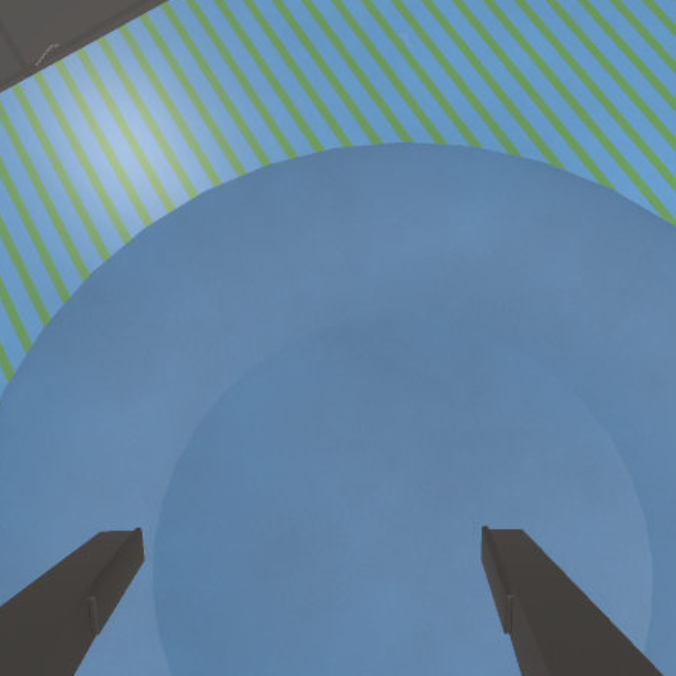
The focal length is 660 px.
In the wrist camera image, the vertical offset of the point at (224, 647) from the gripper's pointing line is 6cm down.
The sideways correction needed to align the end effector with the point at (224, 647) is 3cm to the left.
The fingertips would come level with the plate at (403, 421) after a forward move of 7cm.
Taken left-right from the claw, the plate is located 2cm to the right.
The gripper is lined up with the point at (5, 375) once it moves 10cm to the left and 0cm up.
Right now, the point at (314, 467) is 7cm from the gripper tips.
